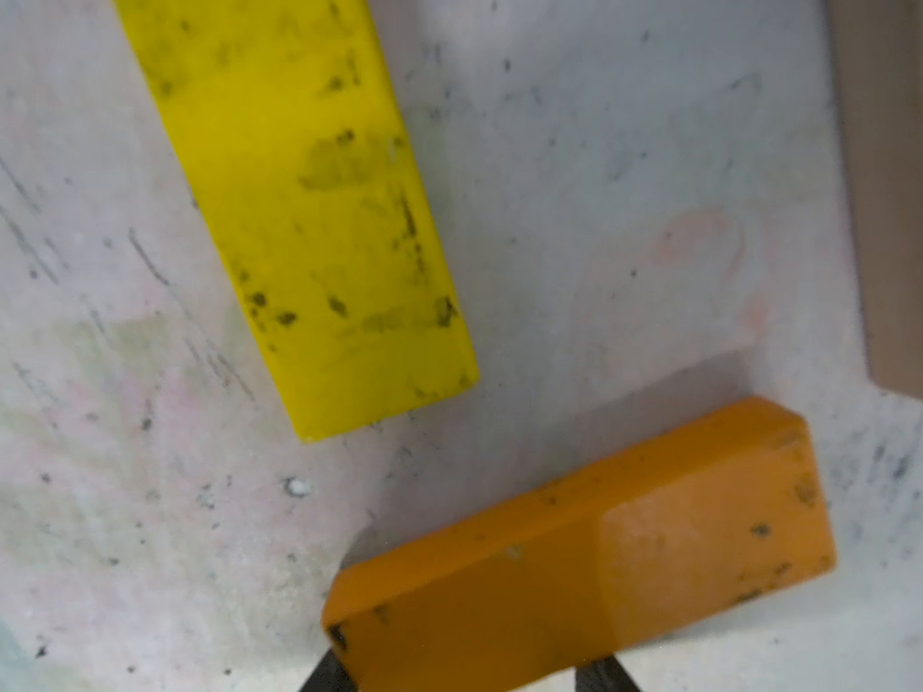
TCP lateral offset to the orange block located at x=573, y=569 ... 1.9 centimetres right
